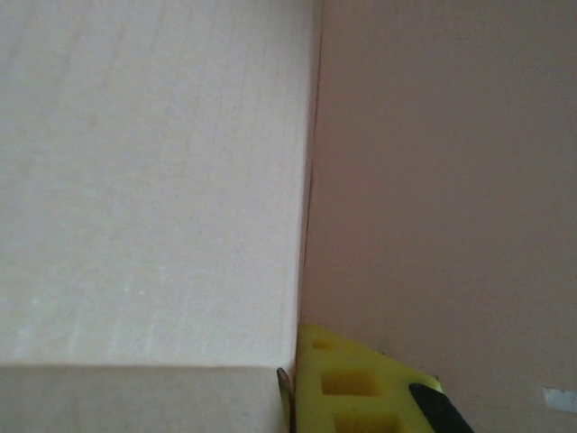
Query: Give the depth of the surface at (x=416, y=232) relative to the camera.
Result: The surface at (x=416, y=232) sits about 108 millimeters away.
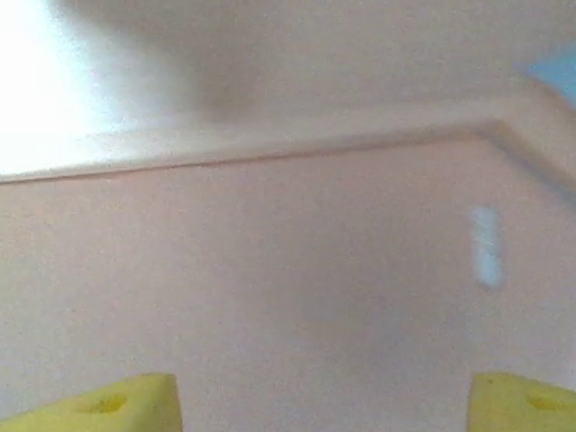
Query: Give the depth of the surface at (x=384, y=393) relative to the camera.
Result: The surface at (x=384, y=393) sits about 153 millimeters away.
